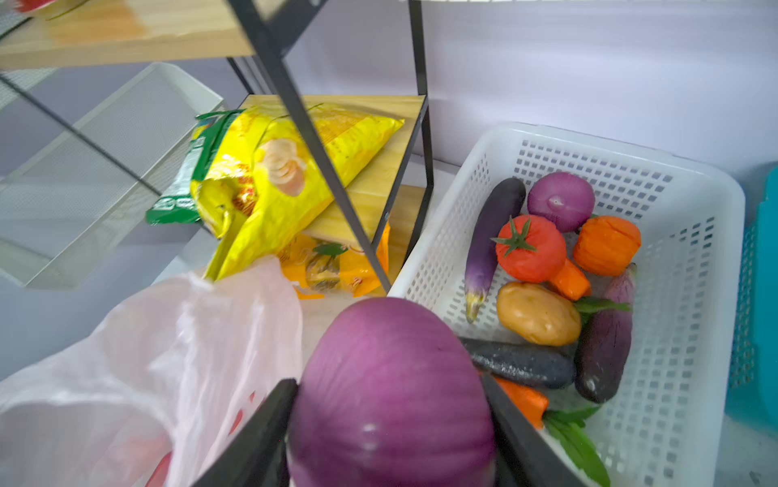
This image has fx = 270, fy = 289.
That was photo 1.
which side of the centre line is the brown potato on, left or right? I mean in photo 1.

right

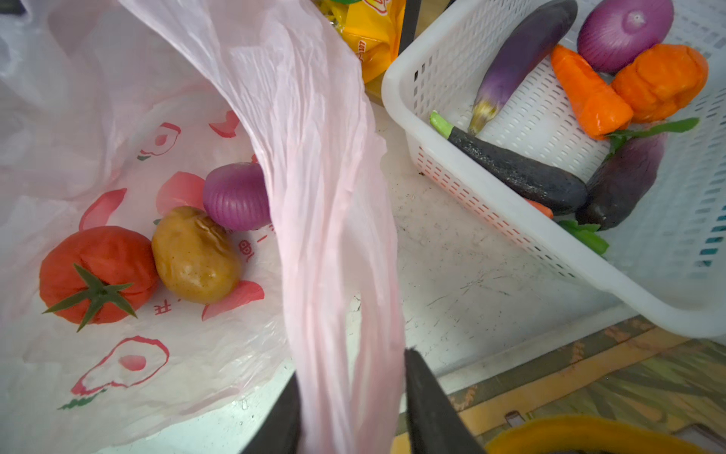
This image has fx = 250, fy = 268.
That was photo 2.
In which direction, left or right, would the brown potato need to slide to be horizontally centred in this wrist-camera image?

right

